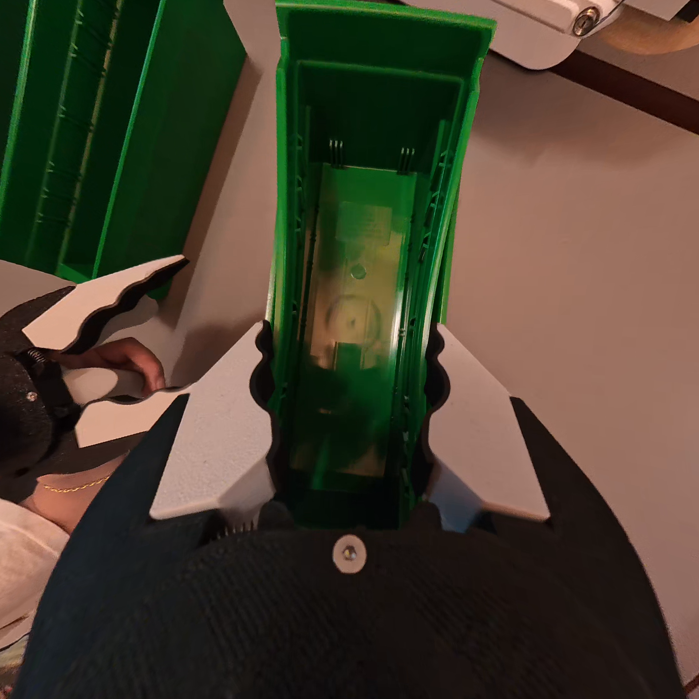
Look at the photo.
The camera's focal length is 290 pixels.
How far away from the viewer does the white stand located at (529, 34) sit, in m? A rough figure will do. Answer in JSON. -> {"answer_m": 0.25}
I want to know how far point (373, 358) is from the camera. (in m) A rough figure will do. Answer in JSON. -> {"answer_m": 0.21}
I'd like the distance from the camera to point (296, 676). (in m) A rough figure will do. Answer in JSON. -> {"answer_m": 0.04}
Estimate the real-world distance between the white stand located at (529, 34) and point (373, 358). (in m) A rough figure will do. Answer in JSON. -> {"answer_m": 0.31}
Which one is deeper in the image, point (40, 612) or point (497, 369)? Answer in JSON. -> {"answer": "point (497, 369)"}
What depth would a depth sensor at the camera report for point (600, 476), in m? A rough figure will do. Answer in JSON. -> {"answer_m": 0.31}
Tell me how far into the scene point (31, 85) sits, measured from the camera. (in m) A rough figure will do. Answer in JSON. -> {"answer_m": 0.23}
